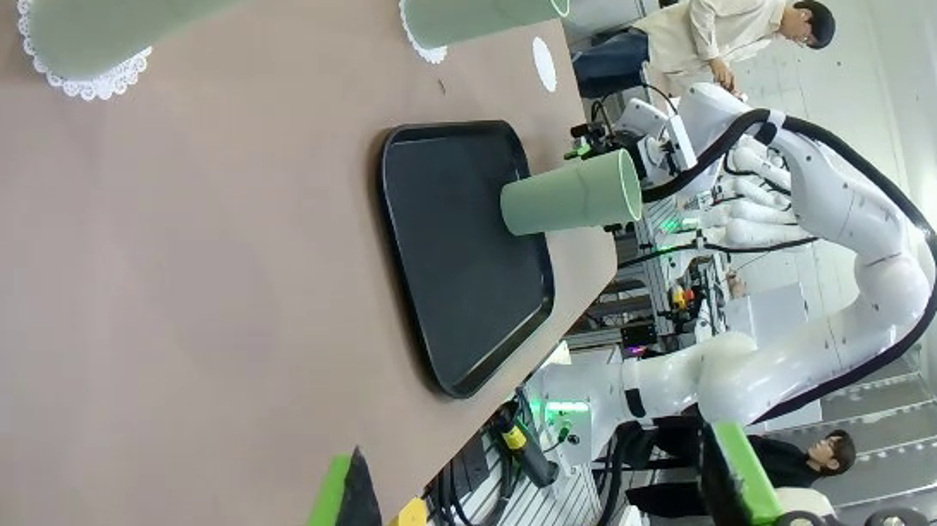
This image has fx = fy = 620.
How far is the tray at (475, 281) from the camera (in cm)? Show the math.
Actual span ≈ 26.2 cm
Opposite edges: (440, 125), (497, 367)
Span in pixels = sqrt((497 - 440)^2 + (367 - 125)^2) = 249 px
Distance from the camera = focal length * actual span / span in pixels = 620 * 26.2 / 249 = 65.2 cm
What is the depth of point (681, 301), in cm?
247.1
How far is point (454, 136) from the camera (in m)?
0.672
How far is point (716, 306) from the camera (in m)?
2.898
